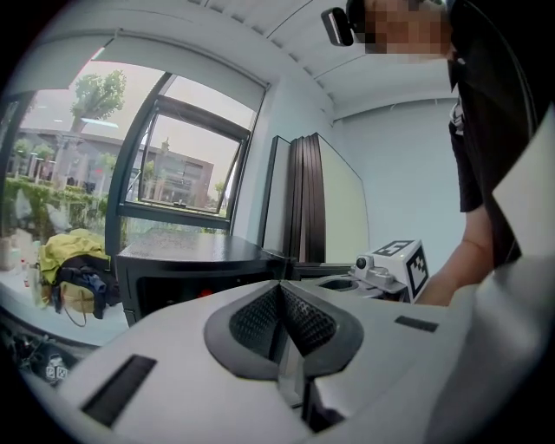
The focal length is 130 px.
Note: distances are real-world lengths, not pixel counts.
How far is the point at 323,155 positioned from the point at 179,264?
879 mm

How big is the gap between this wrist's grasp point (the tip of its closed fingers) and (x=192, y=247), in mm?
287

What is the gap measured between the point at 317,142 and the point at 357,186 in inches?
25.41

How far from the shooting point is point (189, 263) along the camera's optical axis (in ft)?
0.69

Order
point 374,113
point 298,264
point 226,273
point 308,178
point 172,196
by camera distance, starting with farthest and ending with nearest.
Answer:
point 374,113, point 172,196, point 308,178, point 298,264, point 226,273

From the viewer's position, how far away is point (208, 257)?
256mm

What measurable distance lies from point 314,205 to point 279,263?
467 mm

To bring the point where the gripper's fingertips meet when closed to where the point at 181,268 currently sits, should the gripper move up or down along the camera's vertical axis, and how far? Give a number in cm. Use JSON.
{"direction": "down", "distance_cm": 3.5}

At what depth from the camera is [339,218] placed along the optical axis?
0.76 metres

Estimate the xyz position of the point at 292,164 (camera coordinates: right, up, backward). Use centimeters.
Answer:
(10.4, 40.8, -90.7)

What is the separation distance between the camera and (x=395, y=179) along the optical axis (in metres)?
1.02

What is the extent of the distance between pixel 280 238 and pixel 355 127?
171.2 centimetres

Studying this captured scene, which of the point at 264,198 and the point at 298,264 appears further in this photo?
the point at 264,198

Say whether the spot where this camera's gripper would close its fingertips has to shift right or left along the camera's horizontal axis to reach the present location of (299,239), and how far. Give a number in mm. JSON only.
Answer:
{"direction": "right", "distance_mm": 117}

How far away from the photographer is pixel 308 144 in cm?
81.0

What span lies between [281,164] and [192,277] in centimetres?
89.7

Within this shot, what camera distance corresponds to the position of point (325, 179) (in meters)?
0.71

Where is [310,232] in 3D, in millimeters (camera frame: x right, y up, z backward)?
(174, -69, -707)

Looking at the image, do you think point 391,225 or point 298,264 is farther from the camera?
point 391,225

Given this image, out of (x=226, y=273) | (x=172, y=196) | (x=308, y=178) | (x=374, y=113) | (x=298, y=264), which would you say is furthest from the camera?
(x=374, y=113)

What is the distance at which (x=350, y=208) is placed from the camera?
2.996ft

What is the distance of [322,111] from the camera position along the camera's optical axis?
1.39 metres

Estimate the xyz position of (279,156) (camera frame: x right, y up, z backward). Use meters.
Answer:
(0.010, 0.473, -0.912)

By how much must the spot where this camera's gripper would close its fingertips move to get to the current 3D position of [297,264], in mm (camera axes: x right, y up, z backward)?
(42, -60, -211)

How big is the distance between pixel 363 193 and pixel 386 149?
581 mm

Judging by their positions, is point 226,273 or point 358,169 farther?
point 358,169

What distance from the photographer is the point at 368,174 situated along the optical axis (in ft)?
4.06
